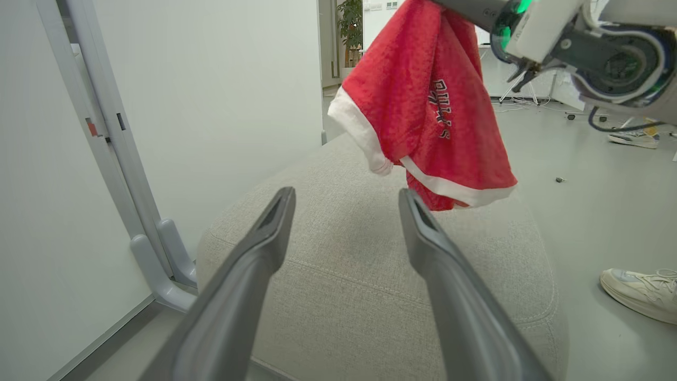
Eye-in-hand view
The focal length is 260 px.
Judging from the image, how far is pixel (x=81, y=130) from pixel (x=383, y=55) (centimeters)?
55.4
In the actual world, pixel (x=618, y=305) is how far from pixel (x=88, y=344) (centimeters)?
124.3
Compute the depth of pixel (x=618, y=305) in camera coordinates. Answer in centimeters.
63.0
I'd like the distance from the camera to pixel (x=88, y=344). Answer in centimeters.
48.6
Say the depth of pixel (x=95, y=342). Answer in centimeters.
49.9
